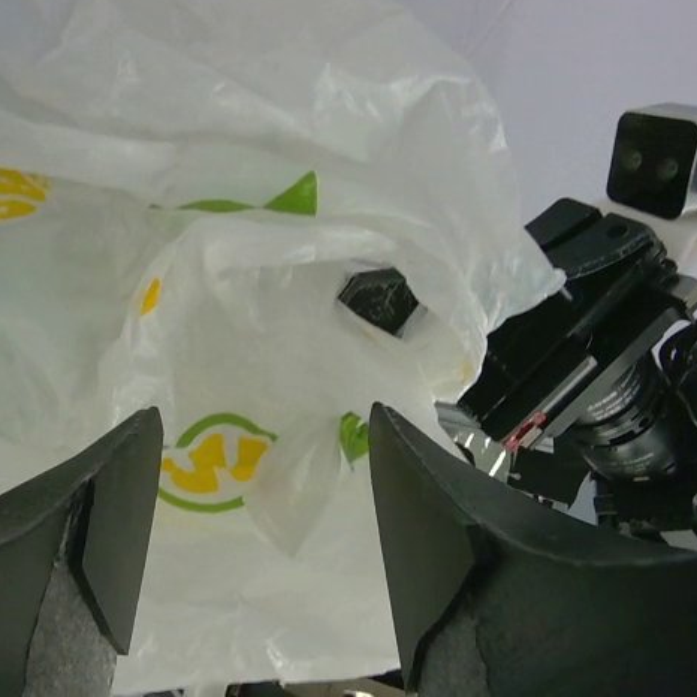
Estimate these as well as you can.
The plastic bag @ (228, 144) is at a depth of 16.0 cm.
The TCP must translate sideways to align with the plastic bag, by 0.9 cm left.
